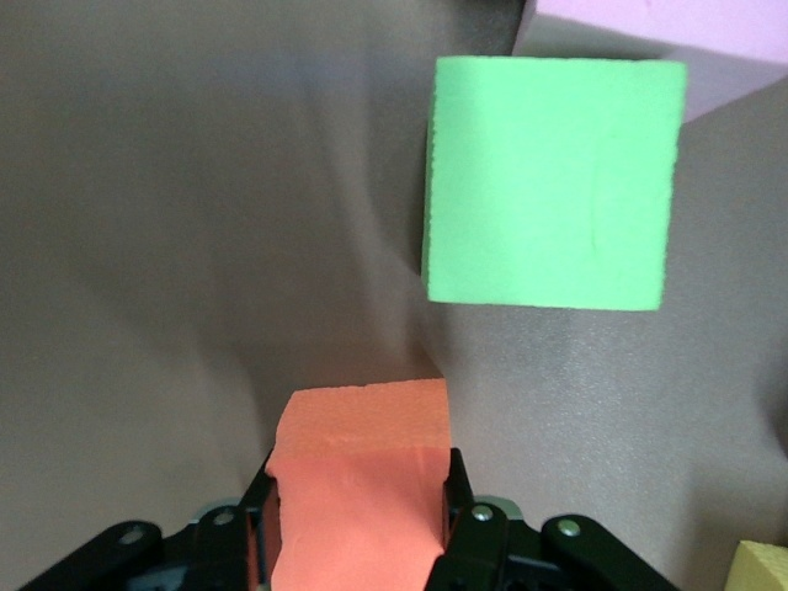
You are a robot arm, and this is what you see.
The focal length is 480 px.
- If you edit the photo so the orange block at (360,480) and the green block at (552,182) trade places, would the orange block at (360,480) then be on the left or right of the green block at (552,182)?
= right
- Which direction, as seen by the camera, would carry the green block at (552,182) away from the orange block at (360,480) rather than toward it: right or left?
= right
